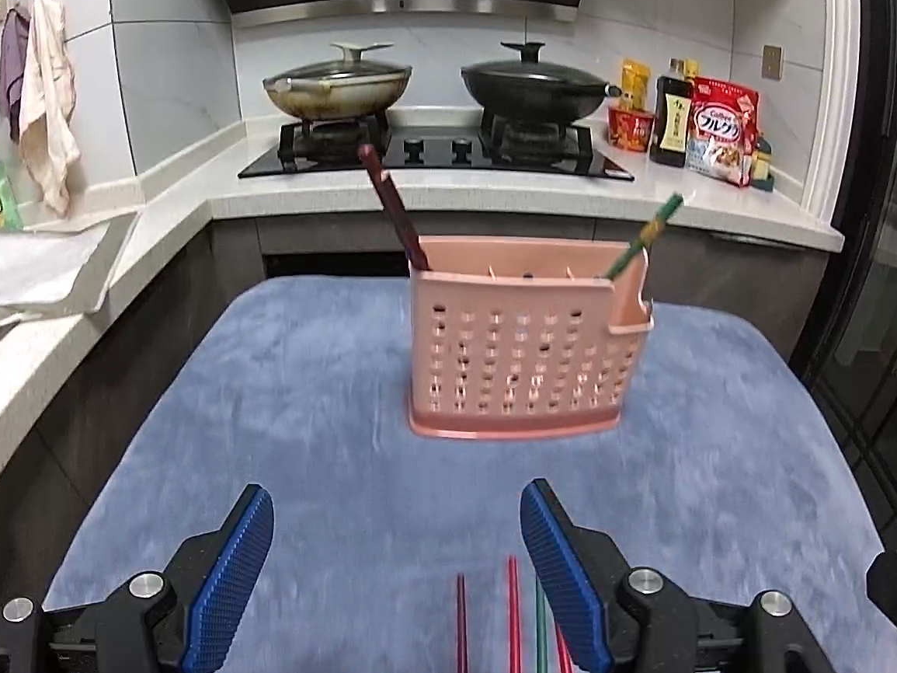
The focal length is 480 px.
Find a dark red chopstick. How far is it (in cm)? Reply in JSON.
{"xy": [463, 652], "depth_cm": 24.2}
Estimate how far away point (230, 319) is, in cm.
53.6
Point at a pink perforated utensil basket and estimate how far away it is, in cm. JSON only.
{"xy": [528, 346], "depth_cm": 32.5}
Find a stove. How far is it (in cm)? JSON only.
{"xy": [532, 147], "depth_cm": 90.9}
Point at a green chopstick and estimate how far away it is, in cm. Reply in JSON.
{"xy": [670, 207], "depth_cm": 25.1}
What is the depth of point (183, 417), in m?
0.404
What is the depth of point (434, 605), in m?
0.269
